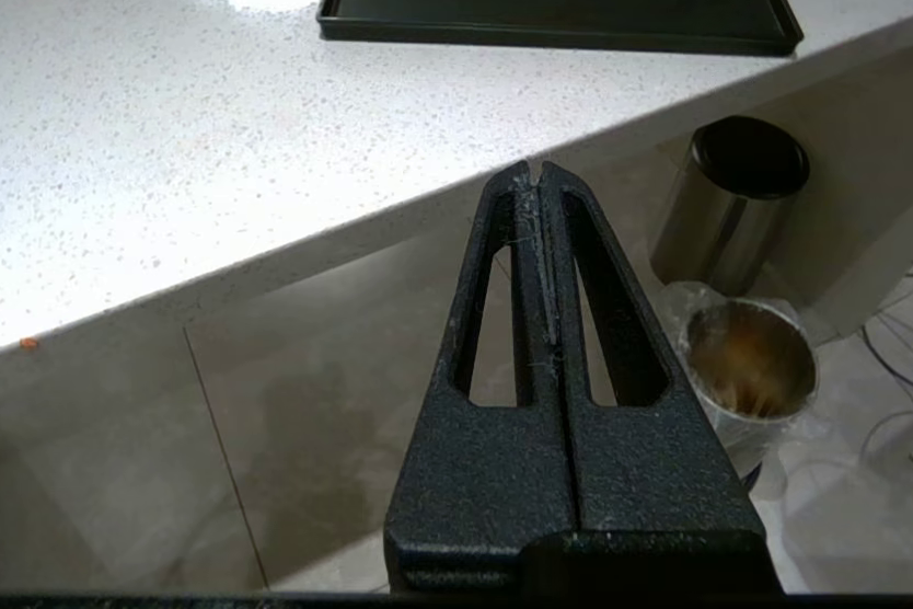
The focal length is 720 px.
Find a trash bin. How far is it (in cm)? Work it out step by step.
Location: (742, 174)
Edge pixels: (674, 186), (779, 228)
Size in pixels = √((779 - 674)² + (228 - 186)²) = 113 px
Real size ≈ 19.7 cm
Distance from the camera = focal length × real size / size in pixels = 720 × 19.7 / 113 = 125.5 cm
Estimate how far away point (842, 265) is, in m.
1.314
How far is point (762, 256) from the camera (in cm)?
135.1
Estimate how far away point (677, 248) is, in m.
1.387
